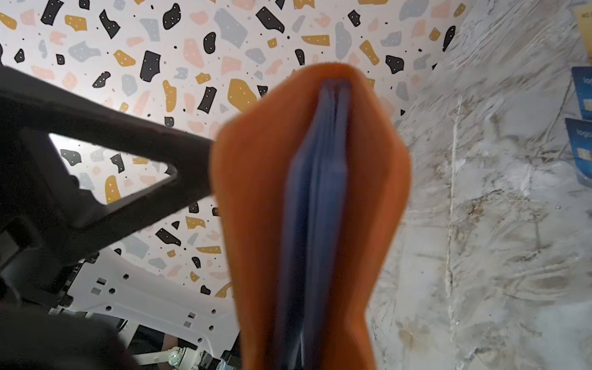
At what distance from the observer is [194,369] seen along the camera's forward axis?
127.4 cm

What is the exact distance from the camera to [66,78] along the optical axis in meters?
0.699

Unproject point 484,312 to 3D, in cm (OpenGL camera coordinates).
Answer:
(16.3, -10.3, -27.1)

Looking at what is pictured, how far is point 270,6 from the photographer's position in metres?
0.658

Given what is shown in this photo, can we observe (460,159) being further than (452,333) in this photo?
Yes

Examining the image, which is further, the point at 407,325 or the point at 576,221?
the point at 407,325

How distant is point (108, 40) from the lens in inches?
26.79

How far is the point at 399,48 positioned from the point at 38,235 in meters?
0.687

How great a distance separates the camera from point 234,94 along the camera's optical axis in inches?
27.66

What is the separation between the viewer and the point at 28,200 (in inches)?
4.56

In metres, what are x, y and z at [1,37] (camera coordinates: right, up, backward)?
(-0.564, 0.265, -0.678)

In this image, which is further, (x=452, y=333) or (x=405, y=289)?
(x=405, y=289)

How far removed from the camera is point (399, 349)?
34.6 cm

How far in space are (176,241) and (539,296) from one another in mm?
716

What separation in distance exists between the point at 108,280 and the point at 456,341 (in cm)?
36.1

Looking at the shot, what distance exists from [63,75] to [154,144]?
75.5 cm

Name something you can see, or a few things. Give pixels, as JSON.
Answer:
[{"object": "card holder", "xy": [247, 211]}]

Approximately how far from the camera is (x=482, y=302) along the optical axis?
0.917 ft
